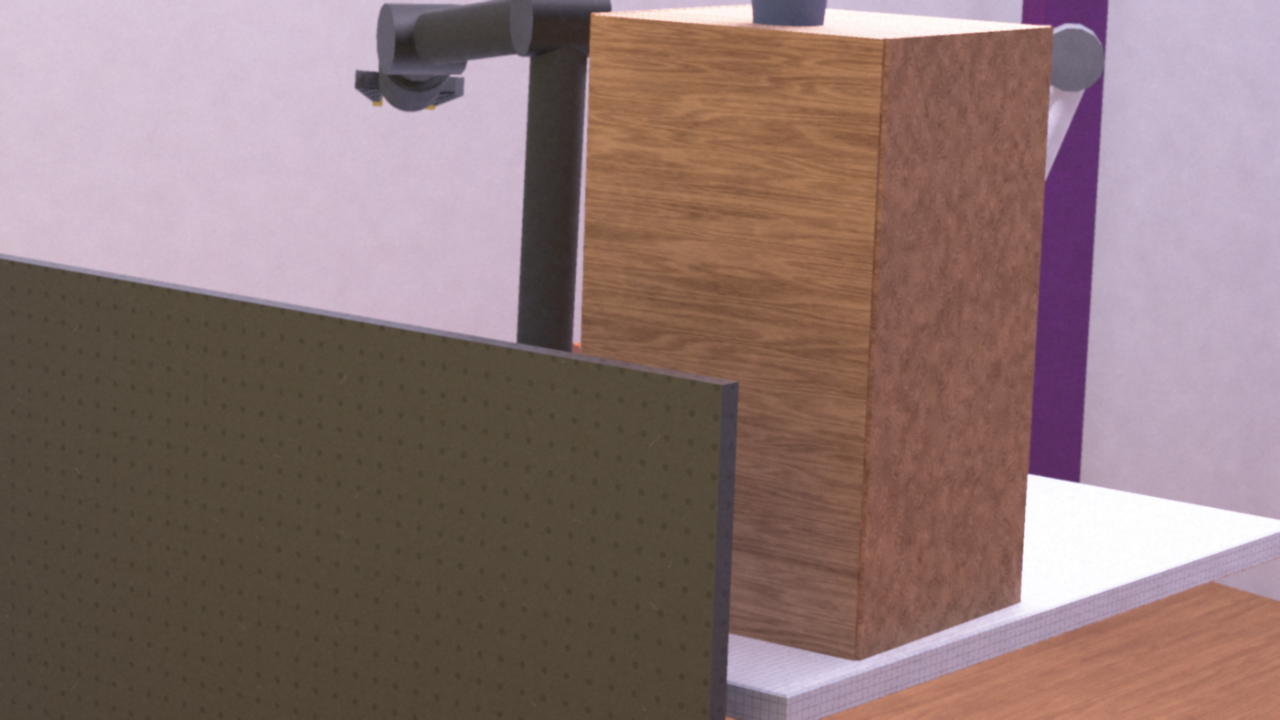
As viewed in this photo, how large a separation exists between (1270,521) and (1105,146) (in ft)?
11.348

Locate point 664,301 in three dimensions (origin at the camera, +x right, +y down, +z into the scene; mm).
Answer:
(20, -48, 2586)

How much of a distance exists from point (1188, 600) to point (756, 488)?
3.749 m

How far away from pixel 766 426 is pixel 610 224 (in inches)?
8.73

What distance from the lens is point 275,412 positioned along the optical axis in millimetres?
2567

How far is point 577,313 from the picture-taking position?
6.221 metres

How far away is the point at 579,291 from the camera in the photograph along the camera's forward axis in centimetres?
621.5

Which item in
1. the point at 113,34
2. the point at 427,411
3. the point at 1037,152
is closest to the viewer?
the point at 427,411

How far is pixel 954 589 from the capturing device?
2.625 metres

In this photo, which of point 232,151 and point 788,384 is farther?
point 232,151

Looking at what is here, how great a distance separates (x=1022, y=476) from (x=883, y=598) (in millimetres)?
228

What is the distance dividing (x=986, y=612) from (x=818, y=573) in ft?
0.717

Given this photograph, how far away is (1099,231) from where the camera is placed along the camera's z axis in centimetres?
649.8

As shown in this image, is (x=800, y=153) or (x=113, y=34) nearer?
(x=800, y=153)

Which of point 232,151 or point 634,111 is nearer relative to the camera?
point 634,111

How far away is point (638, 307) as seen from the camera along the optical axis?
2603 millimetres

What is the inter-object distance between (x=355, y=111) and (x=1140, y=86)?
164.2 centimetres

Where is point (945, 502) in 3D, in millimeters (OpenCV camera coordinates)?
(254, 118, 2595)

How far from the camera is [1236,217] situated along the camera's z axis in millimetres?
6187

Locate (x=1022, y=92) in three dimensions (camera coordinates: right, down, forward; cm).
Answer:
(31.9, -22.3, 260.8)

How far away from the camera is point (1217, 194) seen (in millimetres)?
6224

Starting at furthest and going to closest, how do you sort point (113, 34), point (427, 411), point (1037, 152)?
1. point (113, 34)
2. point (1037, 152)
3. point (427, 411)

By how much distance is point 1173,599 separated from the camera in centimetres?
615.5
